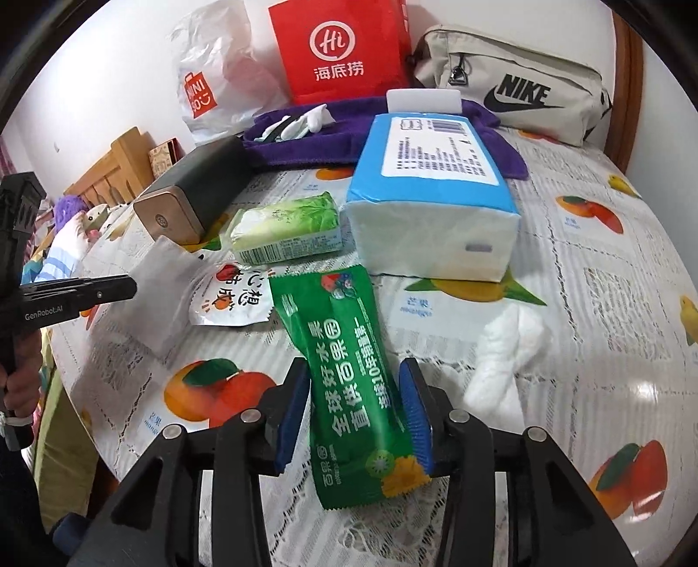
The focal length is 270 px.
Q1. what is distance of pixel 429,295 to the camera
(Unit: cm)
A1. 14.8

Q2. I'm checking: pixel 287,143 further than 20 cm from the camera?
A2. yes

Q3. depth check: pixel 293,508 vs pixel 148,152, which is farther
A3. pixel 148,152

